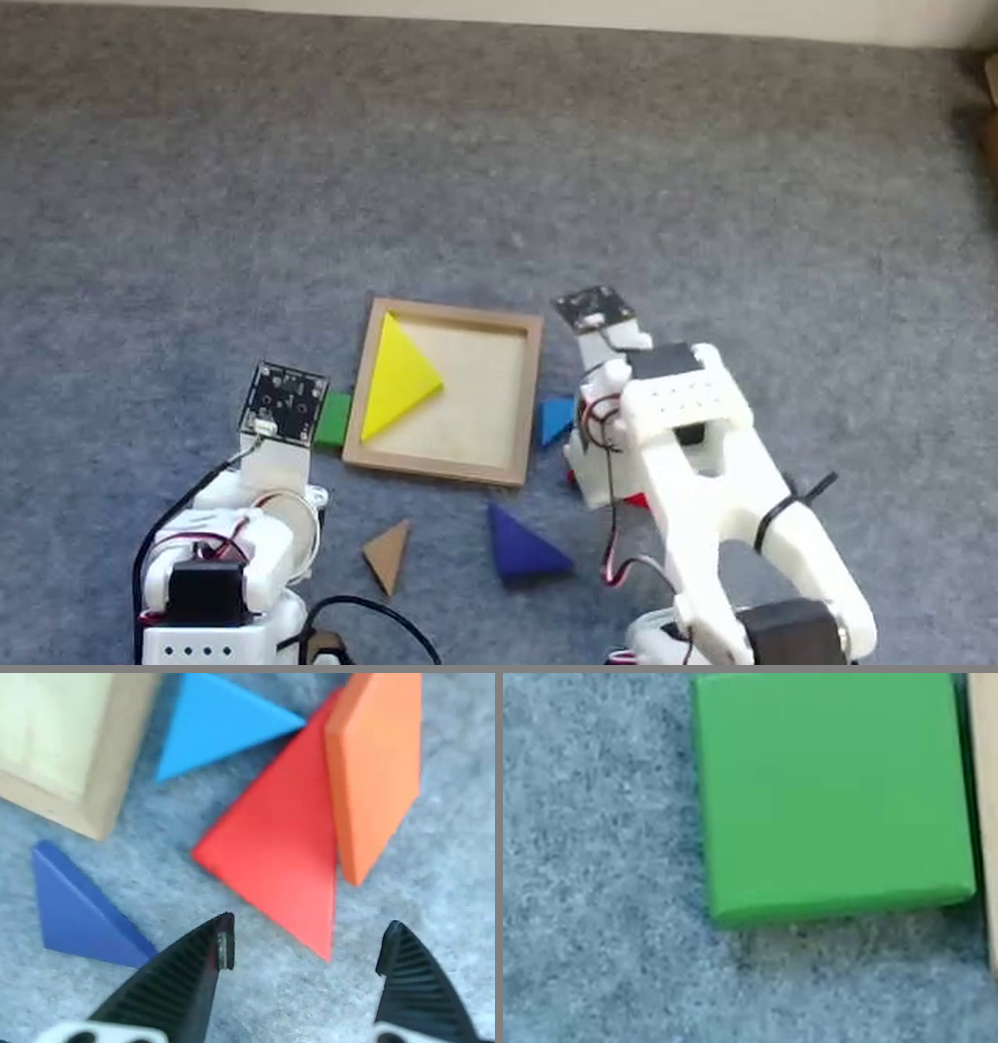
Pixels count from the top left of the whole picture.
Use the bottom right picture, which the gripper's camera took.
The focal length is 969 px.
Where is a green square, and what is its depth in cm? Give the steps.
Location: (835, 779)
Edge pixels: (700, 797), (963, 767)
Size in the image = √((963 − 700)² + (797 − 767)²) = 265 px
Actual size ≈ 3.4 cm
Depth = focal length × actual size ÷ size in the image = 969 × 3.4 ÷ 265 = 12.4 cm
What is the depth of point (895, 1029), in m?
0.130
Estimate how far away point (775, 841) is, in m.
0.124
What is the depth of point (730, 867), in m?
0.124
